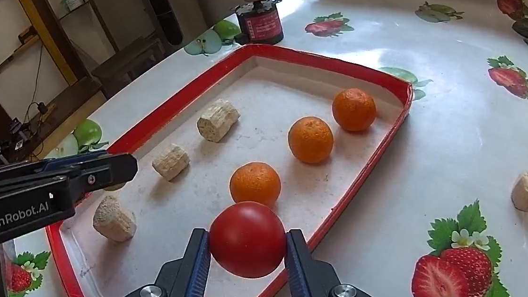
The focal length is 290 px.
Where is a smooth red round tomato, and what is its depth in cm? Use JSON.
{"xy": [246, 237], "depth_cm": 10.9}
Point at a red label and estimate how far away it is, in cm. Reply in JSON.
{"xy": [262, 27], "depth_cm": 36.3}
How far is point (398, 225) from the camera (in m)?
0.170
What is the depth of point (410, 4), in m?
0.388
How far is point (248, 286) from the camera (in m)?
0.172
